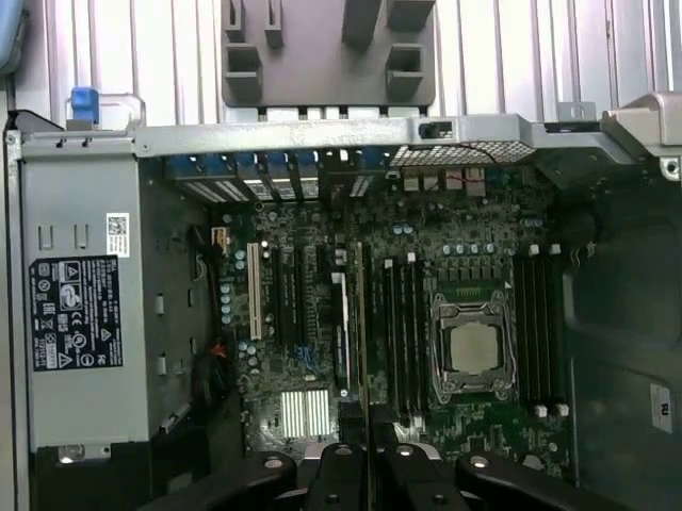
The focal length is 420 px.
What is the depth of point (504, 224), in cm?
39.9
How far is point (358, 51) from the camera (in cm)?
41.0
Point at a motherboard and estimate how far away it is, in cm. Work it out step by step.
Position in the image: (422, 281)
Endpoints: (233, 339), (559, 320)
Size in pixels = sqrt((559 - 233)**2 + (339 - 320)**2) = 327 px
Physical size ~ 30.6 cm
Depth = focal length * physical size / size in pixels = 420 * 30.6 / 327 = 39.3 cm
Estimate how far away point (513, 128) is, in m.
0.25
